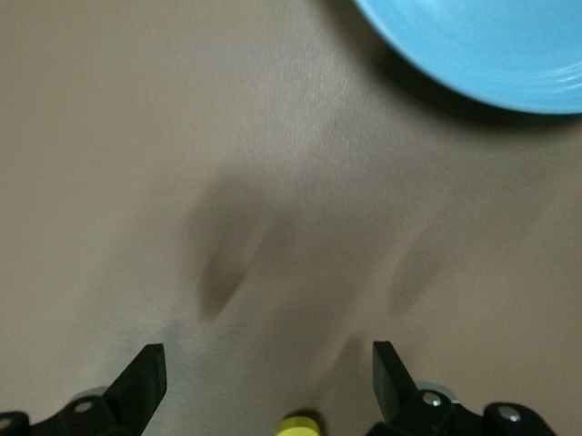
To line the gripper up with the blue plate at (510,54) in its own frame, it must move 13.2 centimeters up.
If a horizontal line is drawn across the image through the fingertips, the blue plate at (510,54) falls above it.
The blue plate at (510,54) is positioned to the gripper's right.
